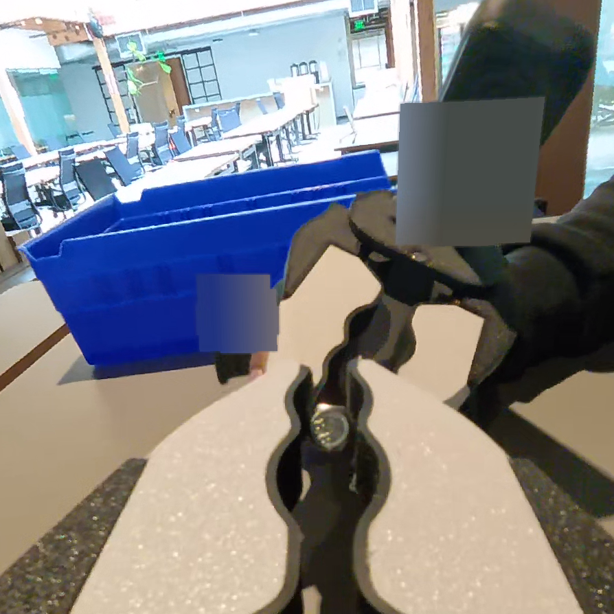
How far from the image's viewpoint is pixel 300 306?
0.20 m

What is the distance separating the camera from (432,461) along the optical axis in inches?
3.65

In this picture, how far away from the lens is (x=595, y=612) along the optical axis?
0.06m

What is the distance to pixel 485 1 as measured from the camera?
0.684ft

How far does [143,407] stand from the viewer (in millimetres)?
381

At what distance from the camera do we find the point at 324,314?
0.20m

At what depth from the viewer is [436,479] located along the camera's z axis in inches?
3.46

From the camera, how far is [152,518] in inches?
3.14
